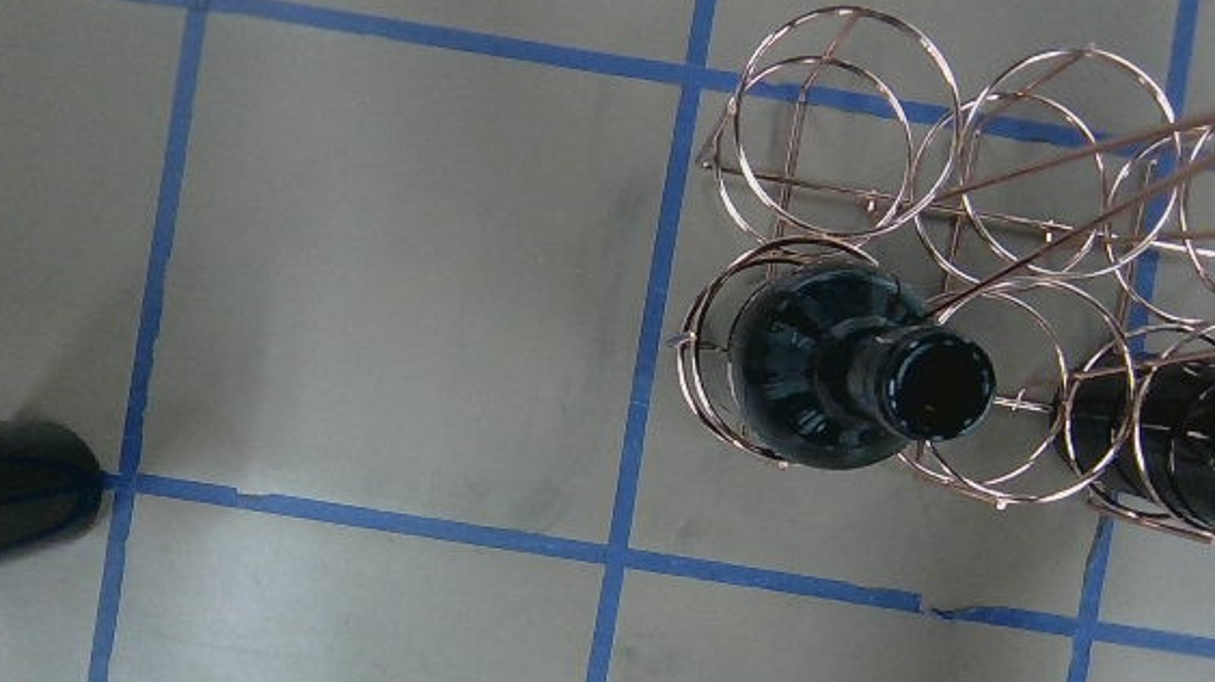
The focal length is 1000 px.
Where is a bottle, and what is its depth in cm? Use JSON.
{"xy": [844, 376], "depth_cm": 29.5}
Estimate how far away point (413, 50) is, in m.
0.486
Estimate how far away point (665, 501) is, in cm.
49.6
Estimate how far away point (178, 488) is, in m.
0.494
